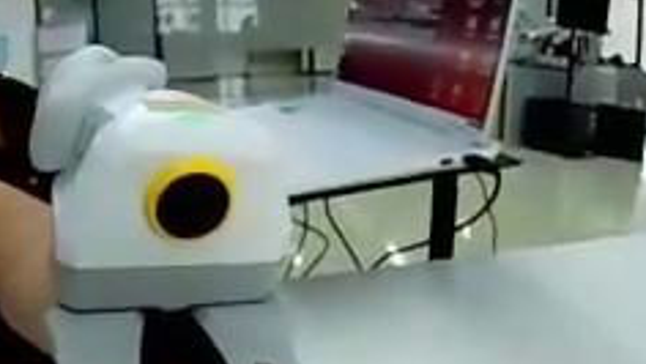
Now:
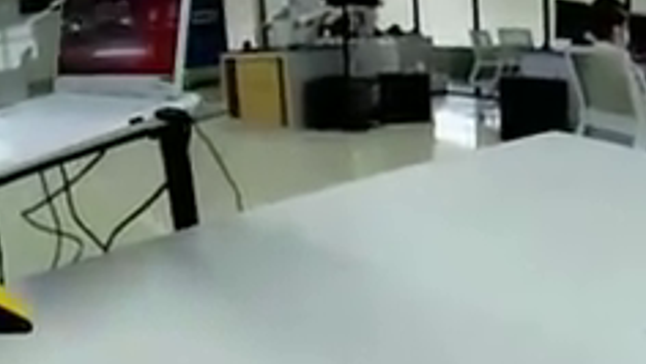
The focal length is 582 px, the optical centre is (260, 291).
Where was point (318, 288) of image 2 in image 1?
[574, 351]
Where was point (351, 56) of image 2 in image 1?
[573, 80]
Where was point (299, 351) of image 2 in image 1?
out of view
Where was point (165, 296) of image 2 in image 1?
[437, 328]
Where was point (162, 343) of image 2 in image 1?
out of view
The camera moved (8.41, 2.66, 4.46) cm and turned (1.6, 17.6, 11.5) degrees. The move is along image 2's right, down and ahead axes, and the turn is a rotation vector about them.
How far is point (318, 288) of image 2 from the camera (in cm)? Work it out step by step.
Match in image 1: (574, 351)
Lens distortion: too large to triangulate
Estimated depth ≈ 47.3 cm
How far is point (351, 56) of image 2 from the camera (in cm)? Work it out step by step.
Match in image 1: (573, 80)
Lens distortion: too large to triangulate
Estimated depth ≈ 508.4 cm
